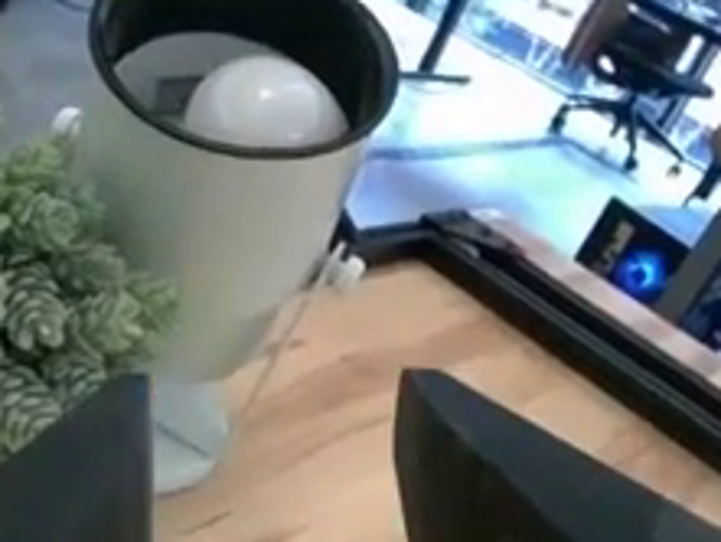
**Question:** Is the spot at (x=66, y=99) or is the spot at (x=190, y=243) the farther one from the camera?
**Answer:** The spot at (x=66, y=99) is deeper.

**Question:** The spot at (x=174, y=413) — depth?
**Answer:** Approximately 17.3 inches.

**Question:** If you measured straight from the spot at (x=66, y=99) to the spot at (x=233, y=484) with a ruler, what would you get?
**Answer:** 108.7 inches

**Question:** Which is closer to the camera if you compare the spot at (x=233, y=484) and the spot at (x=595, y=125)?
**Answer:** That's the spot at (x=233, y=484).

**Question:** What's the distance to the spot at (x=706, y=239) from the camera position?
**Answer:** It's about 72.4 inches away.

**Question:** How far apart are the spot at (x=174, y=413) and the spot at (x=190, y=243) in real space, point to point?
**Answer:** Just about 4.3 inches.

